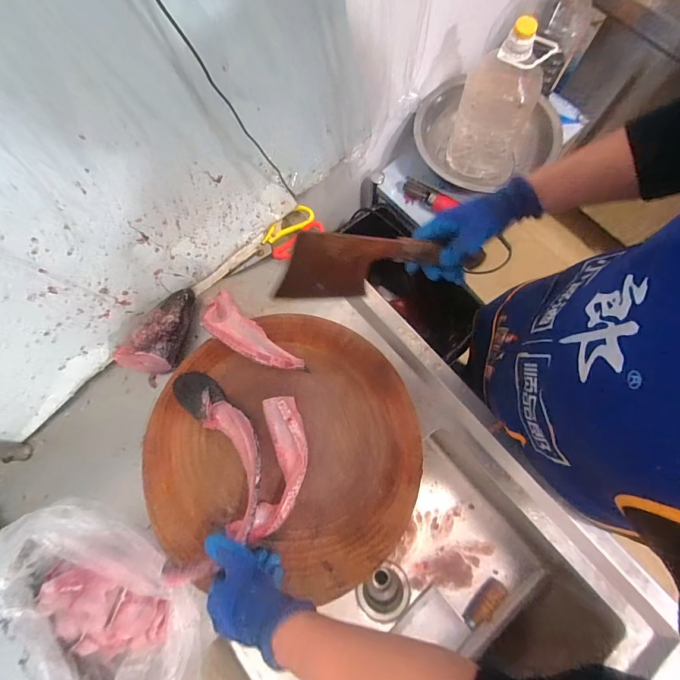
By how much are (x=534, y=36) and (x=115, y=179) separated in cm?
80.1

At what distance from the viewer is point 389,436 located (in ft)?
1.861

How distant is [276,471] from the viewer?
22.54 inches

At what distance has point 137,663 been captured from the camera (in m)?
0.568

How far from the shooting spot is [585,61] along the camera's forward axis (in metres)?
1.098

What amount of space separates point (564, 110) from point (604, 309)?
1.072 meters

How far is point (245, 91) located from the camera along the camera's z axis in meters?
0.555

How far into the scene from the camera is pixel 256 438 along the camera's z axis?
56.4 centimetres

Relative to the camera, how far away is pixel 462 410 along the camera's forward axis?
2.076ft

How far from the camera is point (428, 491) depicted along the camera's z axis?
87.6 cm

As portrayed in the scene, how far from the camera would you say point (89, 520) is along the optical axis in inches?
22.16

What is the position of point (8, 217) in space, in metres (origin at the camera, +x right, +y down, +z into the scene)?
(-0.404, -0.151, 0.455)

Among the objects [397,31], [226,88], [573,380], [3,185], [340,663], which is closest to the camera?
[573,380]

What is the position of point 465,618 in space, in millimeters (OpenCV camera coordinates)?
(267, 586, 798)

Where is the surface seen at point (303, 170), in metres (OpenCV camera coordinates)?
(-0.071, -0.335, 0.714)

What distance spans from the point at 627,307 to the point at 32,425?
88.1 cm

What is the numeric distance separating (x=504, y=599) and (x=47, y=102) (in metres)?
1.120

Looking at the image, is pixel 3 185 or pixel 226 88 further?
pixel 226 88

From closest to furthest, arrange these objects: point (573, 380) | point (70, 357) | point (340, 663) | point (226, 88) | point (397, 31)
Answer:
point (573, 380)
point (340, 663)
point (226, 88)
point (70, 357)
point (397, 31)

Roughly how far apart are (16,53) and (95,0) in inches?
3.68

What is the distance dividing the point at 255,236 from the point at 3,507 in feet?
2.117

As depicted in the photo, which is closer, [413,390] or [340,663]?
[340,663]

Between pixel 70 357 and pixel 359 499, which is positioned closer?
pixel 359 499
